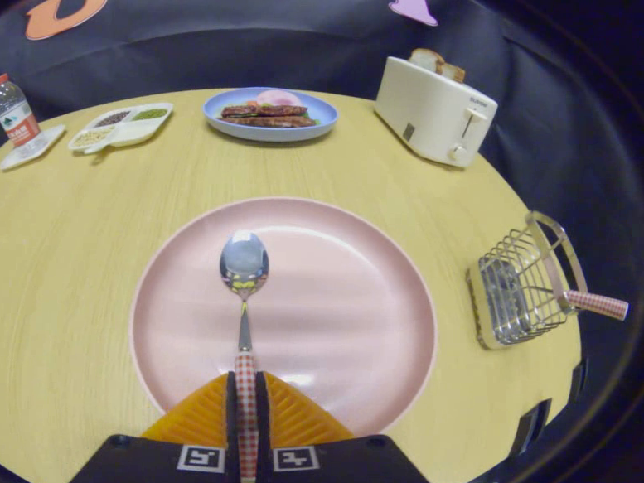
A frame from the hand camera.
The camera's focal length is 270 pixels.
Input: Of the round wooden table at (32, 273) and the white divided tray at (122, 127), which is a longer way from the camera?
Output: the white divided tray
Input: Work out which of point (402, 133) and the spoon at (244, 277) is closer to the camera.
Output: the spoon at (244, 277)
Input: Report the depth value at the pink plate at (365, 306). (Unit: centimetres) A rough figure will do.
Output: 18 centimetres
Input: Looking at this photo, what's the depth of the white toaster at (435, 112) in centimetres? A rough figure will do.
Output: 32 centimetres
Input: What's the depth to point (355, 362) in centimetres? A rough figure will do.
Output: 15 centimetres
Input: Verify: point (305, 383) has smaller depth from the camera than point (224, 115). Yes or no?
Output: yes
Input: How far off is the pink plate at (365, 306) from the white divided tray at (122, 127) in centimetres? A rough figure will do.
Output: 42 centimetres
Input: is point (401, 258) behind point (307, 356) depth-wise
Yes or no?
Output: yes
